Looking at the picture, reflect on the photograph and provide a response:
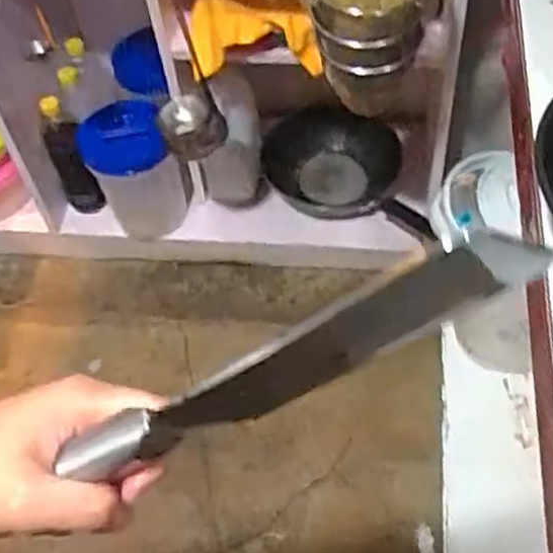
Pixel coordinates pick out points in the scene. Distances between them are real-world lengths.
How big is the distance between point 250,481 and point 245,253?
1.439 feet

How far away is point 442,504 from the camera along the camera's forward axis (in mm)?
1267

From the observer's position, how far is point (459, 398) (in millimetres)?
1328

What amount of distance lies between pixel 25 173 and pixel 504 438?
1.01 m

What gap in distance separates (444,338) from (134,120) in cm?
69.5

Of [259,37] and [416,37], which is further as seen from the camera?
[259,37]

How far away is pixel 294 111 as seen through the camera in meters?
1.36

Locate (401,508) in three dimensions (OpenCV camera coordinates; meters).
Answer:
(0.212, 0.391, 1.284)

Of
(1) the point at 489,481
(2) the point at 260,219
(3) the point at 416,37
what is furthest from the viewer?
(2) the point at 260,219

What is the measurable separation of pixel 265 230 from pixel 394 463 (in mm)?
565

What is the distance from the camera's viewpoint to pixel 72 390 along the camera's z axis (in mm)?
337

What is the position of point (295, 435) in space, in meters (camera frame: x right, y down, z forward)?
(0.036, 0.279, 1.362)

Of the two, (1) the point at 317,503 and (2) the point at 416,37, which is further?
(1) the point at 317,503

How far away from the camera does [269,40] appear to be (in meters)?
1.17

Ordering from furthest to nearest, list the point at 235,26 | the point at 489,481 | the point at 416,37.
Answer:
the point at 489,481, the point at 235,26, the point at 416,37

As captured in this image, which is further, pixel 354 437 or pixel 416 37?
pixel 354 437

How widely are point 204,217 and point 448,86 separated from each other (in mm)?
610

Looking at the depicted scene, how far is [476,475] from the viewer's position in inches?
51.82

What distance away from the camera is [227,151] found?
146.8cm

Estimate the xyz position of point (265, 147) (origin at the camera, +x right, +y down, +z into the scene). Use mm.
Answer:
(-19, -248, 1447)

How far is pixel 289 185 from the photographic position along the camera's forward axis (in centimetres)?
154.1

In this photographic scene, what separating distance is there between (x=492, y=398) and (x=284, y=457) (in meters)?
0.38

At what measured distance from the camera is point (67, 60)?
4.846 feet
